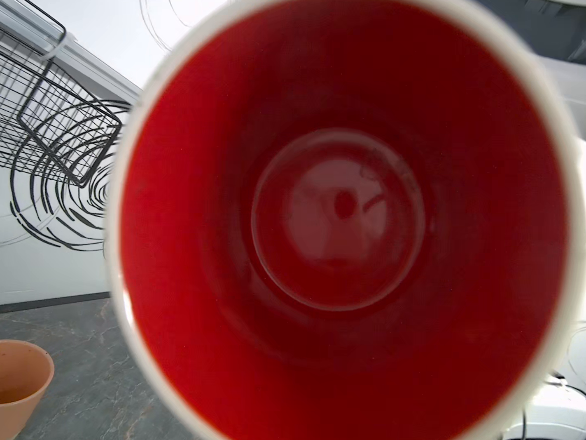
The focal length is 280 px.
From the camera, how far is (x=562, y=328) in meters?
0.04

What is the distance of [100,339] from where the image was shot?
1.822 ft

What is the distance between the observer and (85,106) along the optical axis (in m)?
0.47

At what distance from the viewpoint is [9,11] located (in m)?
0.32

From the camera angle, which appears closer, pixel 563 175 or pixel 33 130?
pixel 563 175

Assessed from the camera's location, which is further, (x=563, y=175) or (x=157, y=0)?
(x=157, y=0)

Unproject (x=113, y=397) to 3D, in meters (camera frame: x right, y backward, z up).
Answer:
(-0.301, -0.471, -0.280)

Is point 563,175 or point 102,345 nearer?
point 563,175

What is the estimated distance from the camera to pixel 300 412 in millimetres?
62

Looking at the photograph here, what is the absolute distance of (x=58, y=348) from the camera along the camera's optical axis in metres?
0.49

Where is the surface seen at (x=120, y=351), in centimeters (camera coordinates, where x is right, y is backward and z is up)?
(-34.1, -55.5, -24.4)

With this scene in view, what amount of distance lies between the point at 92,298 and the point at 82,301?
0.077 feet

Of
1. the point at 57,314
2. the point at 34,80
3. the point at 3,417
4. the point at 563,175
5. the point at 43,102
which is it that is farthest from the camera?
the point at 57,314

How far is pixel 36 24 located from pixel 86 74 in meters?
0.07

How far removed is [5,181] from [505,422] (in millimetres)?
623

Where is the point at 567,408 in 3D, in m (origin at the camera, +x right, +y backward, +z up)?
(0.319, -0.301, -0.204)

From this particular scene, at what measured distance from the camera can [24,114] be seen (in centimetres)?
41.6

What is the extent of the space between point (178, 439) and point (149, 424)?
55 mm

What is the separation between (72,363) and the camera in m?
0.48

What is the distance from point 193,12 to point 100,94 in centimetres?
21.1

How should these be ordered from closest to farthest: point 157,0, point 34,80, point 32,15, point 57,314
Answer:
point 32,15, point 34,80, point 157,0, point 57,314

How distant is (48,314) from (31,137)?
30.6cm

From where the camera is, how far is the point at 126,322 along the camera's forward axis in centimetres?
5.2
